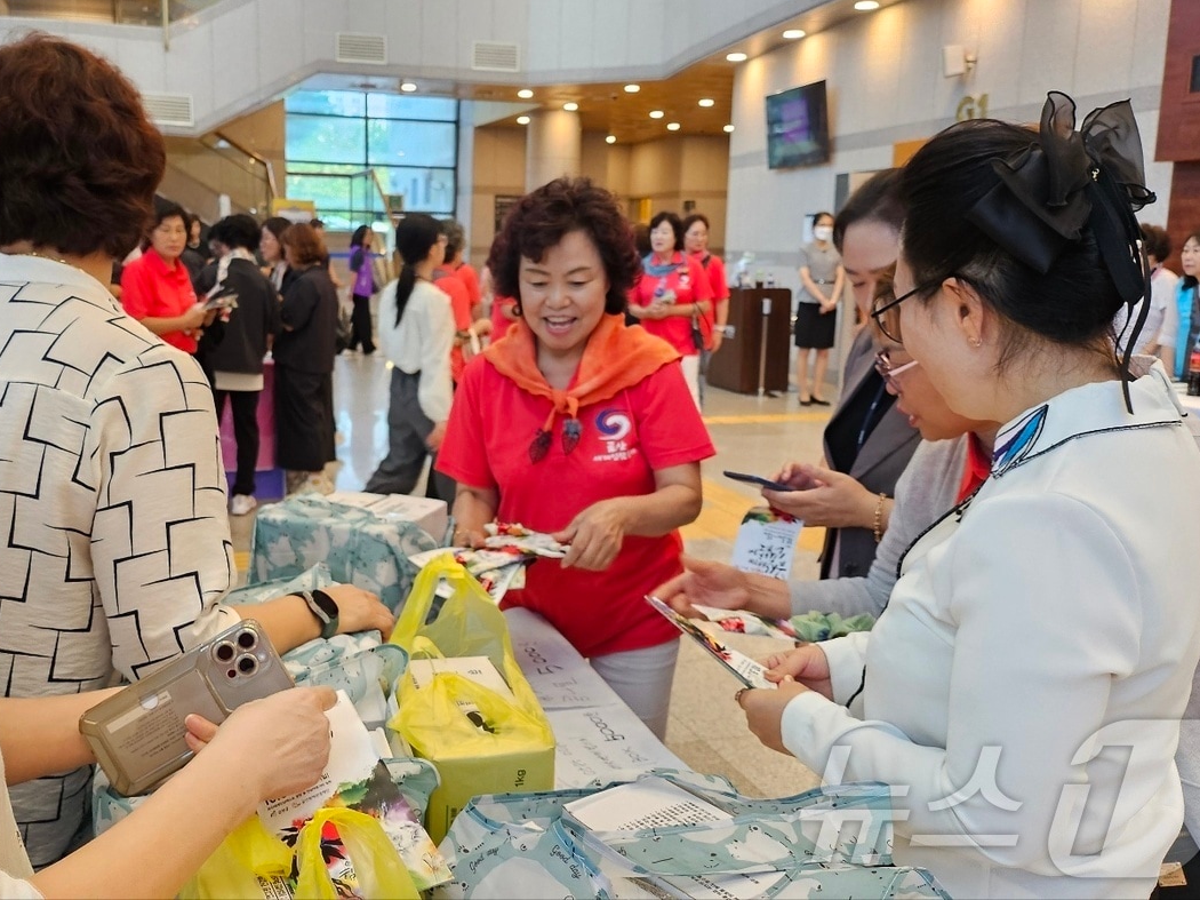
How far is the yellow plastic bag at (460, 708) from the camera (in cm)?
141.8
